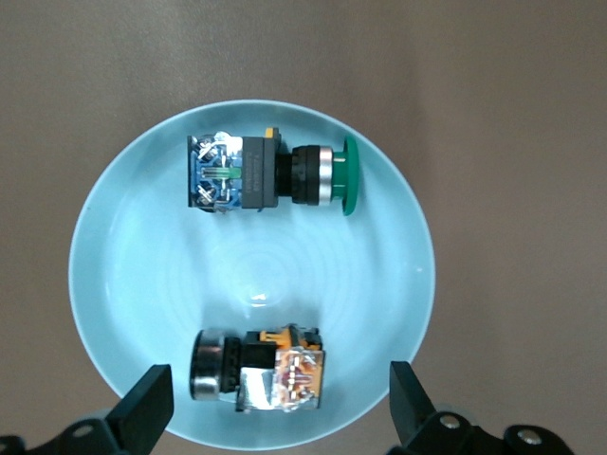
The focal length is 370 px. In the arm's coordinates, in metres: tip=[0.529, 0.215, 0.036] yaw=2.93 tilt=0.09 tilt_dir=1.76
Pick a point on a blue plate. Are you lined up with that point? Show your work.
Blue plate: at (163, 270)
Spot straight below the gripper: (284, 346)
Error right in the picture: about -0.066 m
Error up in the picture: about 0.035 m
Picture right, in the arm's axes = (cos(yaw), sin(yaw)) = (cos(2.93), sin(2.93)) = (-0.978, 0.210)
Picture up, in the arm's axes = (-sin(yaw), cos(yaw)) = (-0.210, -0.978)
Move = error right * picture right + error up * picture up = -0.066 * (-0.978, 0.210) + 0.035 * (-0.210, -0.978) = (0.057, -0.048) m
New position = tip + move = (0.529, 0.215) + (0.057, -0.048) = (0.586, 0.167) m
Length of the move = sqrt(0.057^2 + (-0.048)^2) = 0.075 m
Lined up (within 0.02 m)? 0.075 >= 0.02, so no
